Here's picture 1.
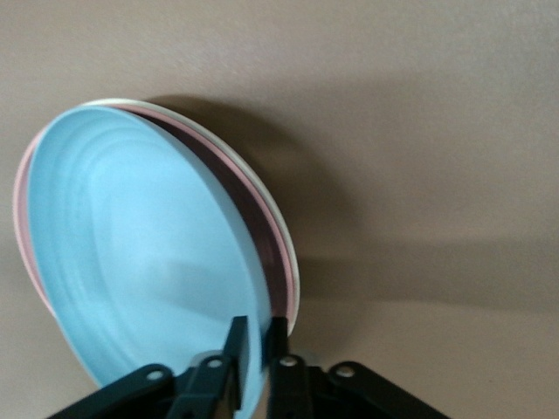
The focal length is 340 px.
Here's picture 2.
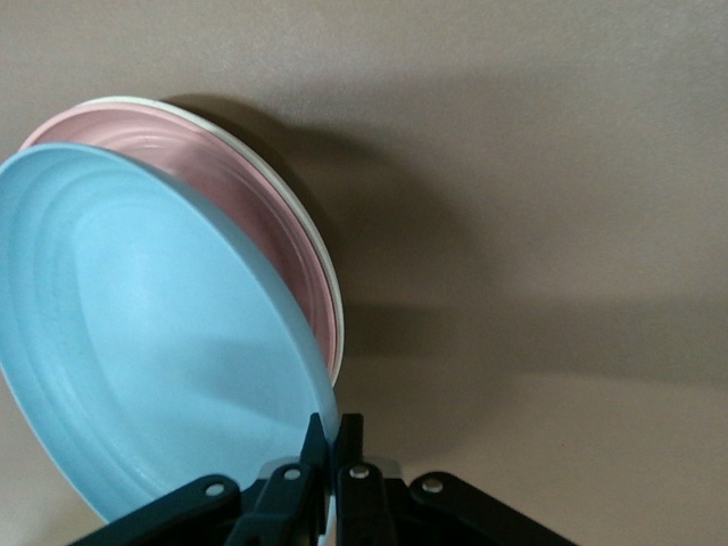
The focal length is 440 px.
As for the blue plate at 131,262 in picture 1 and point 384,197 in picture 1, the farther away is the blue plate at 131,262 in picture 1.
